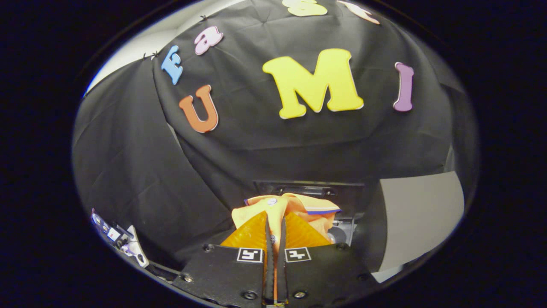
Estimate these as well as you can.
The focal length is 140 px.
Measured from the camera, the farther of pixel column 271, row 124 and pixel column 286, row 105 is pixel column 271, row 124.
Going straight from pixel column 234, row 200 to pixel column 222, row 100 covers 864 mm.
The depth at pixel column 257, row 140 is 698 mm.
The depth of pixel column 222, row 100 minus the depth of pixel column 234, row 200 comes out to -451 mm.
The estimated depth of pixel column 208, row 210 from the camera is 885 mm.
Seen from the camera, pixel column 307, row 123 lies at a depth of 574 mm.
